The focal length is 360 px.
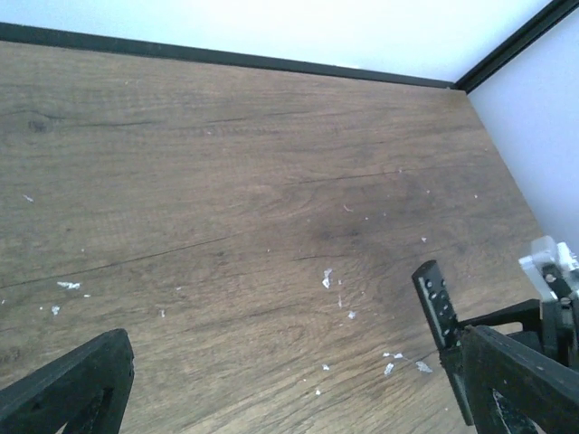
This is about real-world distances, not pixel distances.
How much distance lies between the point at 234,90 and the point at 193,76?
0.165ft

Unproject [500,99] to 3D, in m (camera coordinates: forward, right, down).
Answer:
(0.726, 0.430, -0.249)

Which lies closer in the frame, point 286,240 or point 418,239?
point 286,240

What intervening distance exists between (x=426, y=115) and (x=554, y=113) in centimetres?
25.6

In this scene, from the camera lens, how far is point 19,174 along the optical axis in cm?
28.2

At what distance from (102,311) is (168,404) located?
0.087 metres

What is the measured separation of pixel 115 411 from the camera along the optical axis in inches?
3.52

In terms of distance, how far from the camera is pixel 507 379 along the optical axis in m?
0.075

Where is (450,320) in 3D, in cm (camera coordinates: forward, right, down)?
(32.2, 14.4, 9.2)

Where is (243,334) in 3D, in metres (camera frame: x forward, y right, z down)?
(0.314, -0.044, 0.101)

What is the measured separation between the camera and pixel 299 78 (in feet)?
1.624

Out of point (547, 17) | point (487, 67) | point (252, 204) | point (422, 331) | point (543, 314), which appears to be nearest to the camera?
point (543, 314)

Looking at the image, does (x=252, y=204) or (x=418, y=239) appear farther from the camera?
(x=418, y=239)

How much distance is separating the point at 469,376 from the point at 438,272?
0.814ft

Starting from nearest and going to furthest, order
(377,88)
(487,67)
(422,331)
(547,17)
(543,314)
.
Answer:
(543,314), (422,331), (377,88), (547,17), (487,67)

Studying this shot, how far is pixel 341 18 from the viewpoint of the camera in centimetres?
49.1

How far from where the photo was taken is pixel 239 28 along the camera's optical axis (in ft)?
1.471

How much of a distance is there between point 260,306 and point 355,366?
0.378 feet

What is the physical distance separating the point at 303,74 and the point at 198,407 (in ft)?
1.406

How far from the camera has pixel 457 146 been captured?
621 millimetres

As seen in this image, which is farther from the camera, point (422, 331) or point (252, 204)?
point (422, 331)

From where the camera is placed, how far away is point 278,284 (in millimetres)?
349

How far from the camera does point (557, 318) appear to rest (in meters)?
0.280
